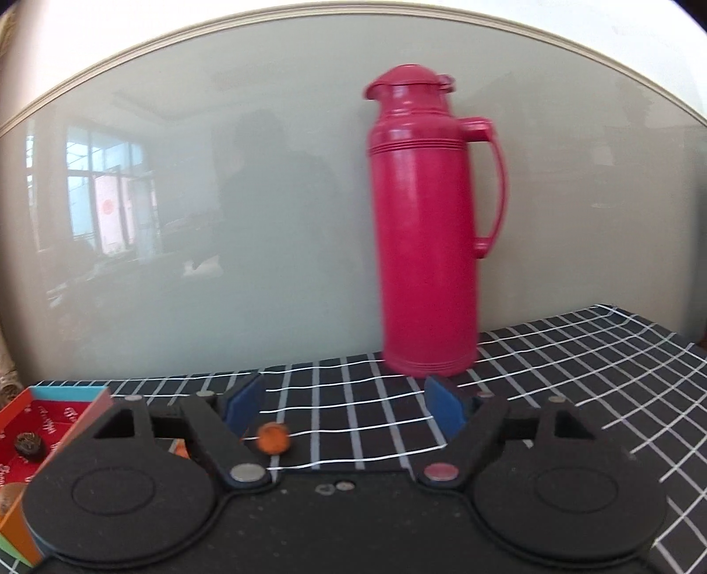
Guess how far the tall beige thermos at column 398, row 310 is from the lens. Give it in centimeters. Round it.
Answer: I can't find the tall beige thermos in this picture.
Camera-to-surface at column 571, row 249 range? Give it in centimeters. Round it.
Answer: About 50 centimetres.
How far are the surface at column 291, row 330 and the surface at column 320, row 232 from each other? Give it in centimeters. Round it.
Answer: Roughly 15 centimetres.
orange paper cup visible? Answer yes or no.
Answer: No.
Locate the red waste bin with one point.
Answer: I can't find the red waste bin in this picture.
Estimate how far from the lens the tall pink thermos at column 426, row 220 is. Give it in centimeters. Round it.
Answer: 35 centimetres from the camera.
